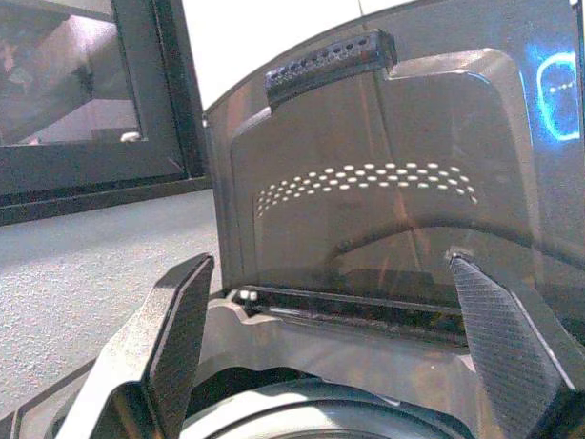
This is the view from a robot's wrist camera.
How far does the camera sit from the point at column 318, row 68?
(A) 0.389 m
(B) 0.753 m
A
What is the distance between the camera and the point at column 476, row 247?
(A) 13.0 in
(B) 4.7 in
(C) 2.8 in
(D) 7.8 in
A
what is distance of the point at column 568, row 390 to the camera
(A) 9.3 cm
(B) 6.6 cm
B
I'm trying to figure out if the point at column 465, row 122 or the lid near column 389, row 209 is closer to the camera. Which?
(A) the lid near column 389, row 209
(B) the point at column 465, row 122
B
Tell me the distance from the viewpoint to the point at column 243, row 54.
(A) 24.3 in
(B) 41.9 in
A
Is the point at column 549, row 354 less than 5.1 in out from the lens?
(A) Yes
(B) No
A
